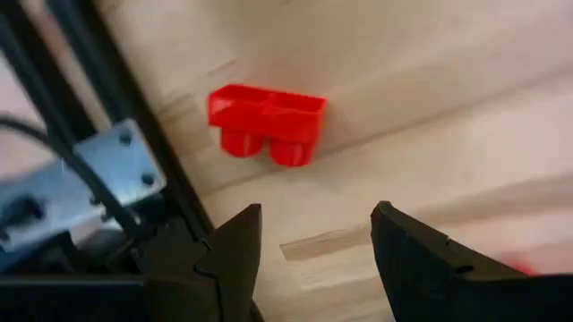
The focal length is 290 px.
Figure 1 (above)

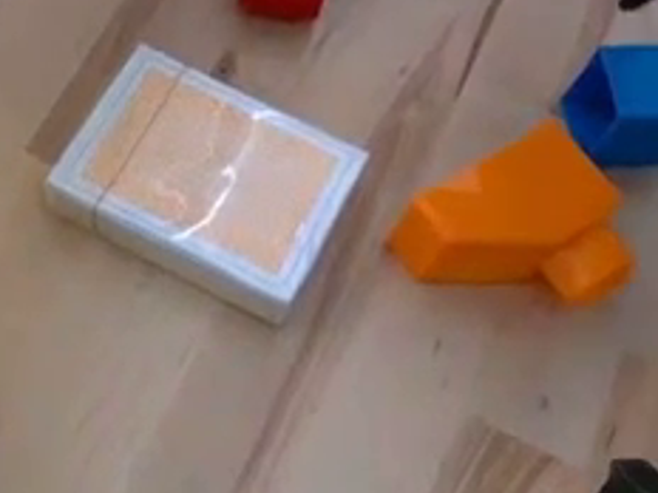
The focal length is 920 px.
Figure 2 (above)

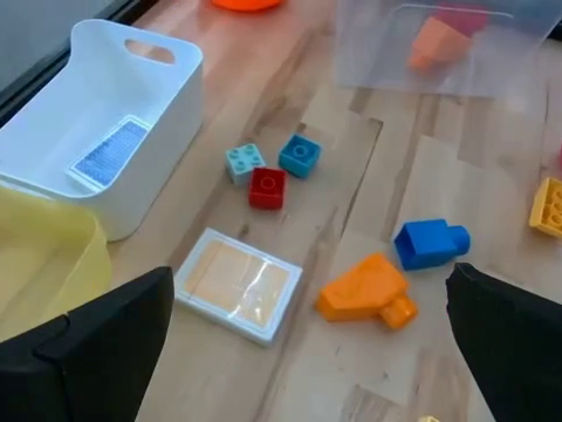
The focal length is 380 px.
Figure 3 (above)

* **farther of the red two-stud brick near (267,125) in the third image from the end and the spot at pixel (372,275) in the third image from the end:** the spot at pixel (372,275) in the third image from the end
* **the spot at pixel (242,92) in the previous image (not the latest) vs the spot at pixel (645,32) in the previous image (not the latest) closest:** the spot at pixel (242,92) in the previous image (not the latest)
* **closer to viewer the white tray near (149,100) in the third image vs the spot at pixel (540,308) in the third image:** the spot at pixel (540,308) in the third image
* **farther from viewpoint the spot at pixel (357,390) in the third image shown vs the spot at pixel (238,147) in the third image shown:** the spot at pixel (238,147) in the third image shown
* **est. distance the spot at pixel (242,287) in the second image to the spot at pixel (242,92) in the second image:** 89 millimetres
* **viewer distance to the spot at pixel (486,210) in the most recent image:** 382 millimetres
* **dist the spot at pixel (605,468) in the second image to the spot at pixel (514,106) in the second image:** 141 millimetres
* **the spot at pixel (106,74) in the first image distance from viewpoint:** 187 millimetres
